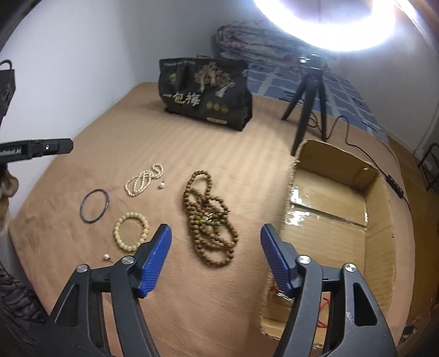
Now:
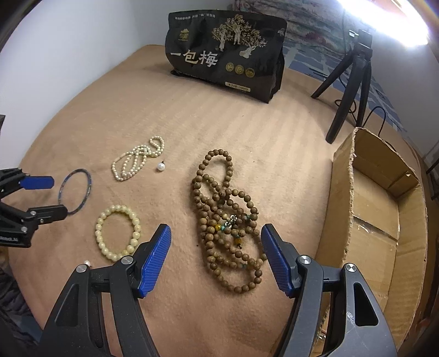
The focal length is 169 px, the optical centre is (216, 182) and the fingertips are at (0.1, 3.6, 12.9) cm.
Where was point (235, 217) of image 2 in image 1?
[213, 214]
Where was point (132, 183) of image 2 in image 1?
[141, 197]
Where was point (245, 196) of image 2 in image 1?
[219, 199]
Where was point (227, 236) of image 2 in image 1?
[208, 227]
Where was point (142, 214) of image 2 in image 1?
[150, 217]
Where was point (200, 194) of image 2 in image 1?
[189, 200]
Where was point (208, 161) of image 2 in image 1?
[193, 178]
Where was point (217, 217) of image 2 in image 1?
[200, 214]
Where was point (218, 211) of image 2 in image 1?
[201, 211]
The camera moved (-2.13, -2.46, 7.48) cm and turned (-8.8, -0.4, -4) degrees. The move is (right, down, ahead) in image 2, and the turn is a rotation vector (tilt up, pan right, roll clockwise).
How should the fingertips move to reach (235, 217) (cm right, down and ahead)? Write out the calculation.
Match in image 1: (213, 214)
Lens distortion: small
With the camera's turn undone = (213, 214) rotated by (8.8, 0.4, 4) degrees = (213, 187)
Shift in y = 187 − 217 = -30 px
Pixels from centre = 187 − 182 = 5 px
Depth = (focal length × move down − pixels from centre × move ahead) / shift = (169 × (-2.46) − 5 × 7.48) / (-30) = (-415.74 − 37.4) / (-30) = -453.14 / (-30) = 15.1 cm
Right of the camera = (x − centre x) × depth / focal length = (235 − 216) × 15.1 / 169 = 1.7 cm
Down from the camera = (y − centre y) × depth / focal length = (217 − 182) × 15.1 / 169 = 3.1 cm
From the fingertips = (right, down, depth) − fingertips = (1.7, 3.1, 15.1) − (0.1, 3.6, 12.9) = (1.6, -0.5, 2.2) cm
Between the fingers? no
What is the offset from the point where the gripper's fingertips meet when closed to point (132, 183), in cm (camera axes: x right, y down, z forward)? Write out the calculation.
Match in image 1: (141, 197)
Lens distortion: small
With the camera's turn undone = (141, 197) rotated by (8.8, 0.4, 4) degrees = (142, 166)
Shift in y = 166 − 183 = -17 px
Pixels from centre = 166 − 182 = -16 px
Depth = (focal length × move down − pixels from centre × move ahead) / shift = (169 × (-2.46) − (-16) × 7.48) / (-17) = (-415.74 − (-119.68)) / (-17) = -296.06 / (-17) = 17.4 cm
Right of the camera ≈ -9.3 cm
Down from the camera ≈ 0.1 cm
From the fingertips = (right, down, depth) − fingertips = (-9.3, 0.1, 17.4) − (0.1, 3.6, 12.9) = (-9.4, -3.5, 4.5) cm
Between the fingers? no
